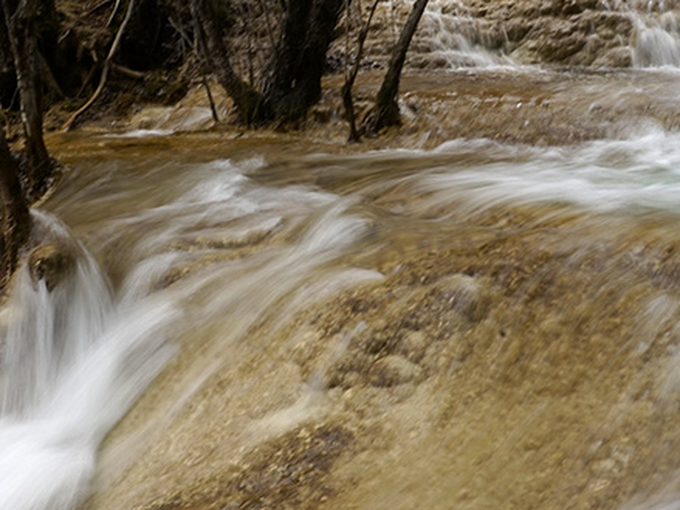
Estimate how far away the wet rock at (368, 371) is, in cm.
392.8
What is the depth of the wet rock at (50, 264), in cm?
501.2
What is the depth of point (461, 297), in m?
4.10
